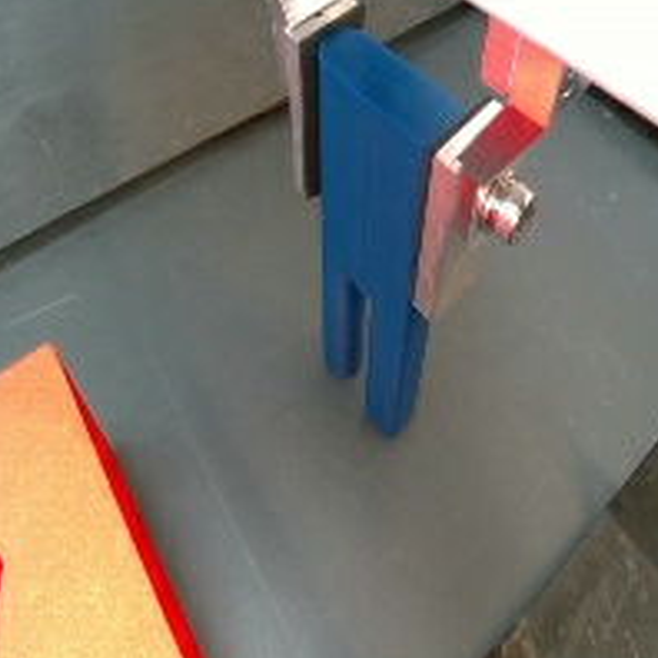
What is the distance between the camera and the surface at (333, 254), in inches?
Roughly 6.5 inches.
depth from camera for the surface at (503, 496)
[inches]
Roughly 7.0 inches.
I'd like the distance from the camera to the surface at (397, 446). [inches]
Roughly 7.4 inches.
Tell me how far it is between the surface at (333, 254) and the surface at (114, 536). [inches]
Roughly 3.4 inches.
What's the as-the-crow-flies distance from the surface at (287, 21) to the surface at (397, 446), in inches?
Roughly 4.4 inches.
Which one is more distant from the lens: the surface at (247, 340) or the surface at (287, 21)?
The surface at (247, 340).
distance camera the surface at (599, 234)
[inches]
Roughly 9.2 inches.
